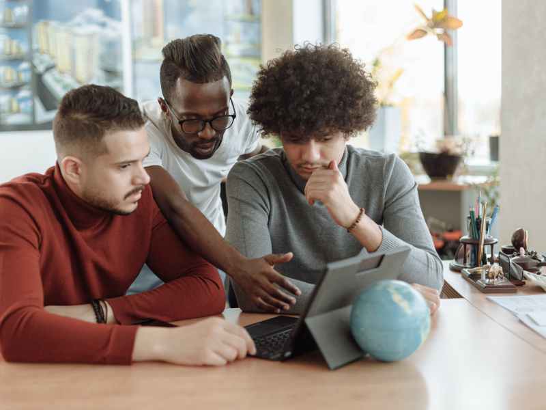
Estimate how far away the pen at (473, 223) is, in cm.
202.1
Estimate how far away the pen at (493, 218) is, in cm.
200.4
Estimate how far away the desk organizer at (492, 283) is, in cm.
177.3
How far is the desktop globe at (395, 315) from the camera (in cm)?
122.5
